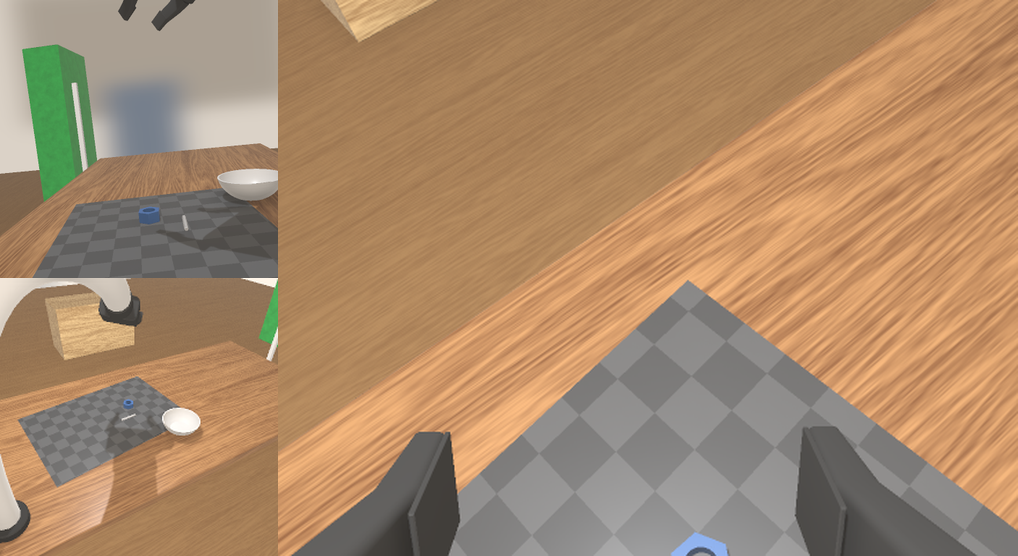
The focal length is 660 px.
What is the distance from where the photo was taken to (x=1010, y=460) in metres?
0.412

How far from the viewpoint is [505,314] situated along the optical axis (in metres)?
0.504

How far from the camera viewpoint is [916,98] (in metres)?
0.584

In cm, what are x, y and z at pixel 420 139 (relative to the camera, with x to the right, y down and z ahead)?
(-54.9, -33.5, 157.0)

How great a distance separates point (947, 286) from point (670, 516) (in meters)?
0.256

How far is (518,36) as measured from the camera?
1.746 meters

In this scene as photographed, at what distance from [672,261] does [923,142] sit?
236 millimetres

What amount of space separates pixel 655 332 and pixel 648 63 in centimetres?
129.0

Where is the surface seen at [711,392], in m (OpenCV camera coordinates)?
(0.043, 0.078, 0.453)

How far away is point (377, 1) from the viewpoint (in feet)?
5.780

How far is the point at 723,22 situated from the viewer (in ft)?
5.550

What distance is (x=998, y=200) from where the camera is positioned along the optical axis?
20.35 inches

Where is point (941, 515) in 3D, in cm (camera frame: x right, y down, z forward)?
(17.4, 14.1, 39.8)

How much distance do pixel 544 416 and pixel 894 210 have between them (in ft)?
1.019

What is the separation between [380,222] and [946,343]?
127.2 centimetres

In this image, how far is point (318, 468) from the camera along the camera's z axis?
450 mm

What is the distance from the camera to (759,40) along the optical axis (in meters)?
1.640
